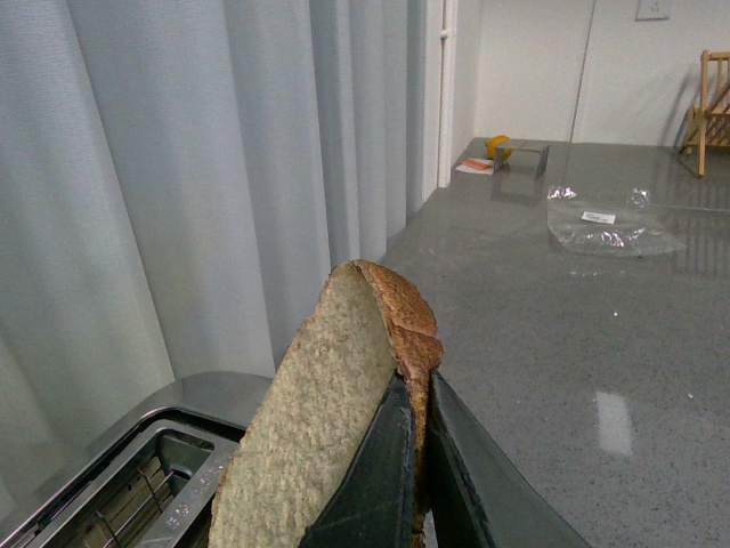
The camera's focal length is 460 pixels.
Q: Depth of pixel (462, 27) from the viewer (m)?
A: 1.033
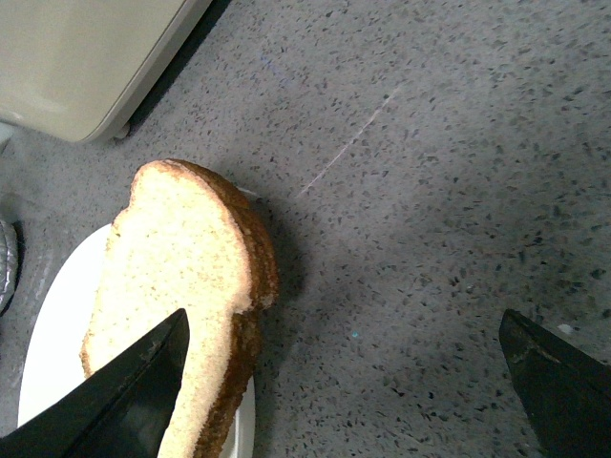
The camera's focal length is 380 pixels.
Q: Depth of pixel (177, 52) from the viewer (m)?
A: 0.246
